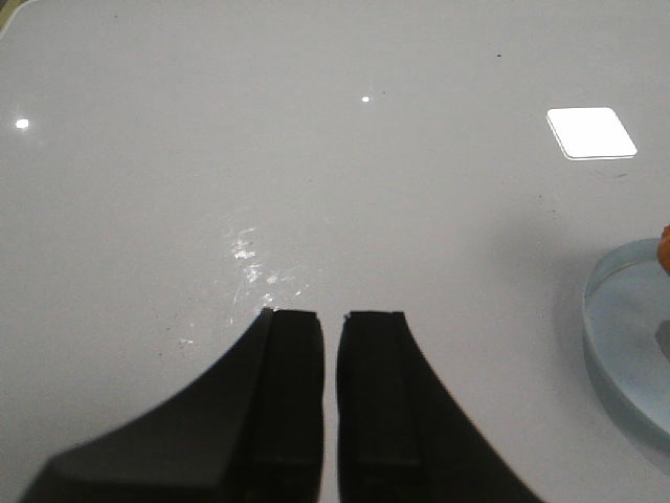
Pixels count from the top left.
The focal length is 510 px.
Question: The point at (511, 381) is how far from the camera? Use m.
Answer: approx. 0.369m

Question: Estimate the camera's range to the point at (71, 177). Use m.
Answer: approx. 0.486m

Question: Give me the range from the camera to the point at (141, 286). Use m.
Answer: approx. 0.412m

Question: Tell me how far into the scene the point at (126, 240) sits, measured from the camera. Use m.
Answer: approx. 0.440m

